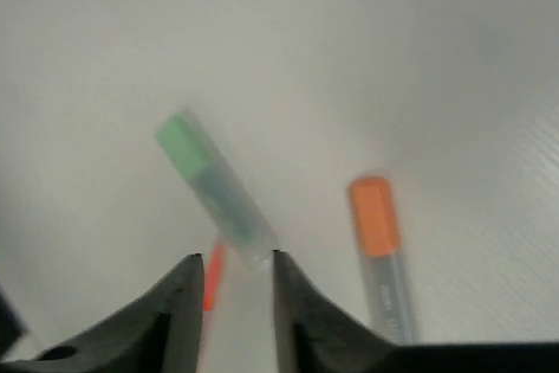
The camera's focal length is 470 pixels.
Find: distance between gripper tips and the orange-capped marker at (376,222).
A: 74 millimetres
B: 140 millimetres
B
